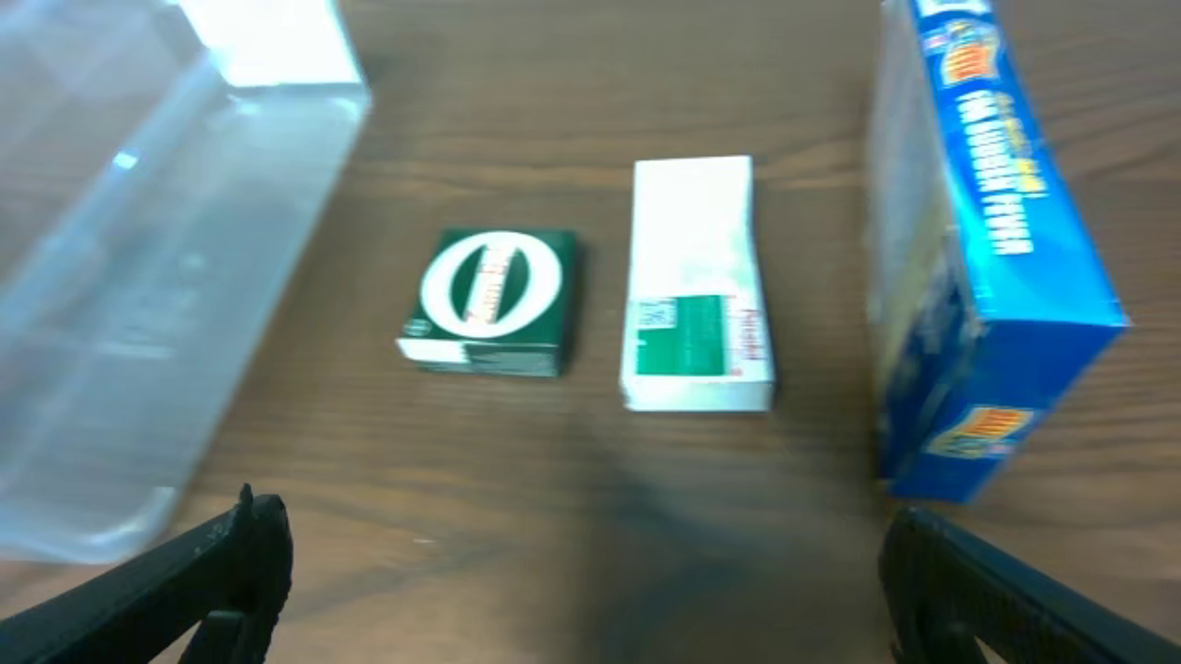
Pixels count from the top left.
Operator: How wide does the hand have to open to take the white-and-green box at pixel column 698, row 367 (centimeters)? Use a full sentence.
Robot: A gripper closing on the white-and-green box at pixel column 698, row 367 needs an opening of about 4.9 cm.
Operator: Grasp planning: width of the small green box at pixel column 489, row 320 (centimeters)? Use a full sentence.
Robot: The physical width of the small green box at pixel column 489, row 320 comes out to 6.4 cm.
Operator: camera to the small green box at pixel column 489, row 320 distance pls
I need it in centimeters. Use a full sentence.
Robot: Seen from the camera, the small green box at pixel column 489, row 320 lies at a depth of 23.6 cm.
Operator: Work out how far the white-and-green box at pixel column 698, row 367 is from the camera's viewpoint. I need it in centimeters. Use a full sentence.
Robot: The distance between the lens and the white-and-green box at pixel column 698, row 367 is 21.2 cm.
